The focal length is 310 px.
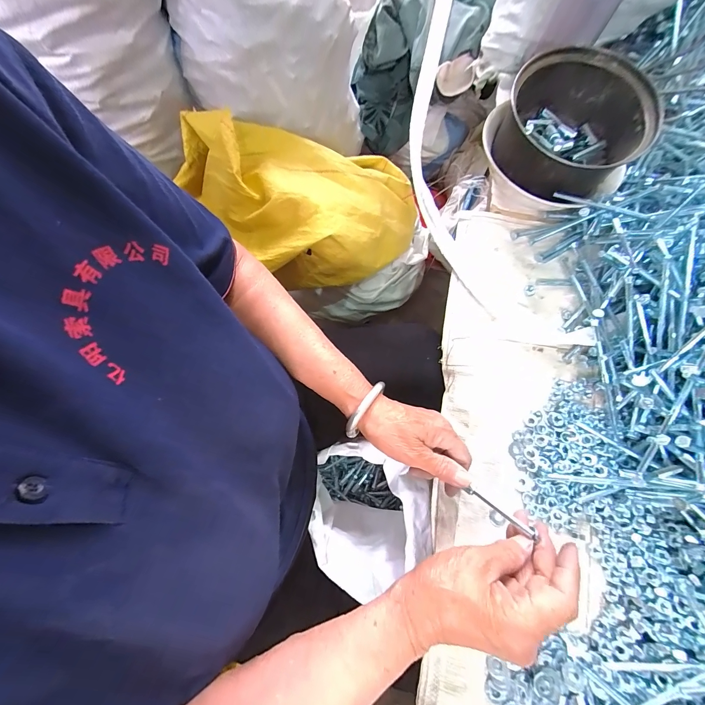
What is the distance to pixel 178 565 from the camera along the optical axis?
7.59 inches

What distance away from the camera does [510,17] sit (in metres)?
0.499

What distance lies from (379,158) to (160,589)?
0.679m

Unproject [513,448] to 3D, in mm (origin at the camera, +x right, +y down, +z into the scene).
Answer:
(191, 114, 366)

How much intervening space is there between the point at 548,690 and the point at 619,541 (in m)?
0.160

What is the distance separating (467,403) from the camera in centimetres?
37.9

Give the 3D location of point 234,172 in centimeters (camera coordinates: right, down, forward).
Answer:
(-15.3, -23.3, 40.0)

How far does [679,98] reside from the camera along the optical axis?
449 millimetres

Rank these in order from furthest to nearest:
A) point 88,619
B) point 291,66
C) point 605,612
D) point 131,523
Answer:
point 291,66
point 605,612
point 131,523
point 88,619

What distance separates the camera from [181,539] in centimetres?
19.8

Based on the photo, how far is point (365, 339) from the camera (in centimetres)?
43.9

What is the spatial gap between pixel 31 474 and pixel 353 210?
1.530 ft

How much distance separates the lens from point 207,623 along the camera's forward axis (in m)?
0.198

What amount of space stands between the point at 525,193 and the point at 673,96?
29.6cm

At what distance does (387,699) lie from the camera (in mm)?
559

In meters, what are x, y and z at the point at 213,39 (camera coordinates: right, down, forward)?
(-0.174, -0.393, 0.388)

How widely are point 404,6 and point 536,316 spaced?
2.004 ft

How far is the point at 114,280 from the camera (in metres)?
0.183

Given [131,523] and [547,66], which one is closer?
[131,523]

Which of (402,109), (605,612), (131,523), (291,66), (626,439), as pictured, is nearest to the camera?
(131,523)

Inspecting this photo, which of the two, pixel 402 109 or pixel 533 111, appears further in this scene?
pixel 402 109

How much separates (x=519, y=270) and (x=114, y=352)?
1.504 ft

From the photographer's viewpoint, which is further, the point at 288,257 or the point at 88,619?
the point at 288,257
